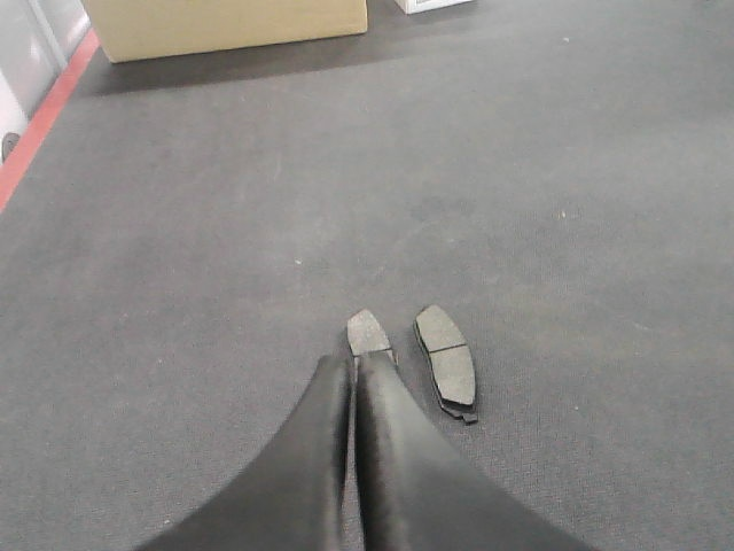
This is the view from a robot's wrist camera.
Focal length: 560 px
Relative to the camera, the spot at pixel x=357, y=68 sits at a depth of 85 cm.
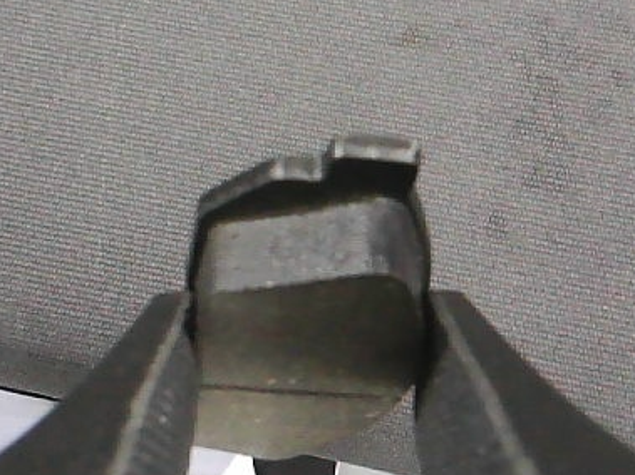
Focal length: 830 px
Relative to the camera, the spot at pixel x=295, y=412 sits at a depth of 14 cm.
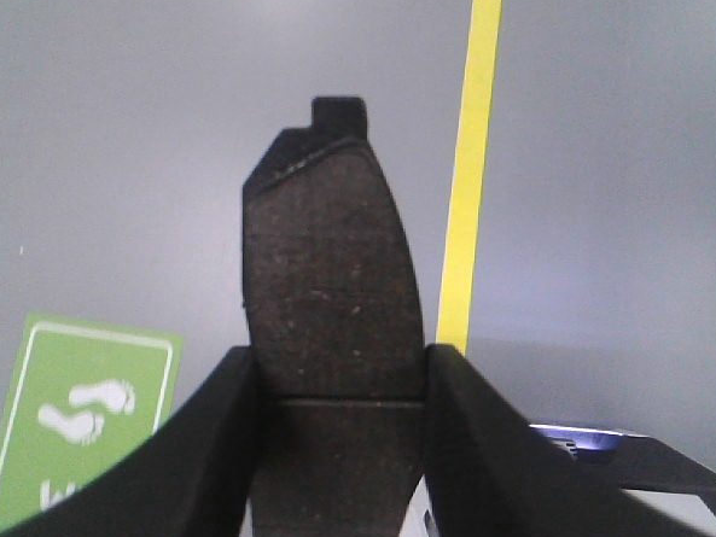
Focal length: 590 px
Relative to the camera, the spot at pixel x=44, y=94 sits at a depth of 114 cm.
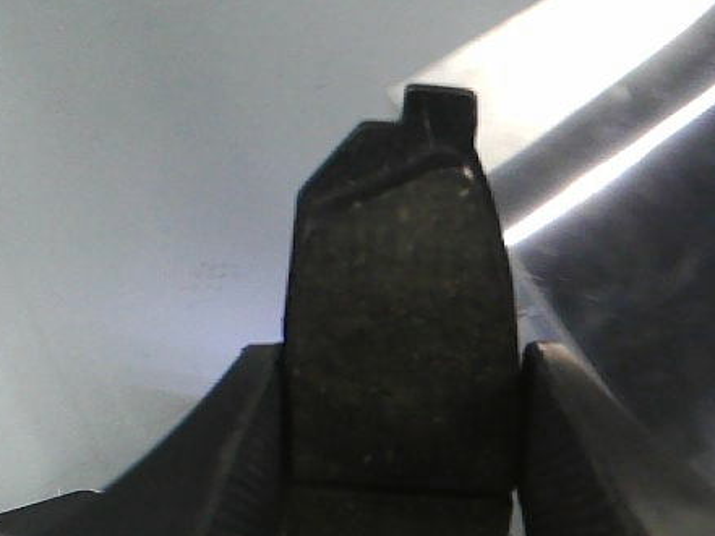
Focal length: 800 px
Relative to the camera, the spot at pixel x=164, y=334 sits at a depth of 98 cm.
